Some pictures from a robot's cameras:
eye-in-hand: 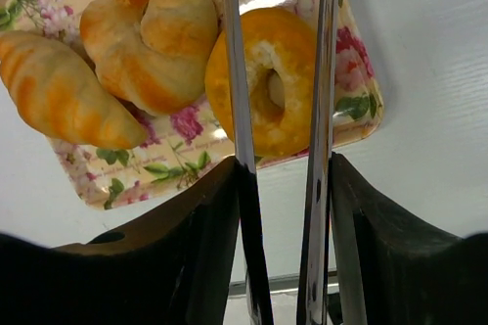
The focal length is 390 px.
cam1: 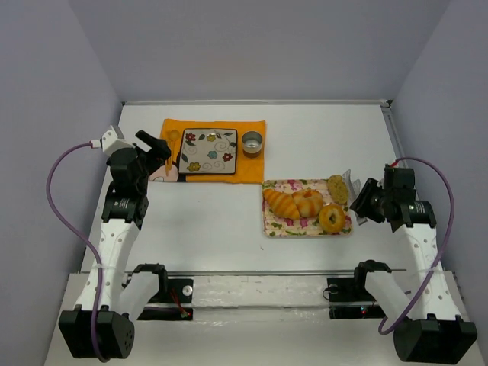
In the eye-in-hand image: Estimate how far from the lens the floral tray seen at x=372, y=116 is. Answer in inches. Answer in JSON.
{"result_in": 10.2}
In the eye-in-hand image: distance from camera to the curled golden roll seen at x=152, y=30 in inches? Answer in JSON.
{"result_in": 9.6}
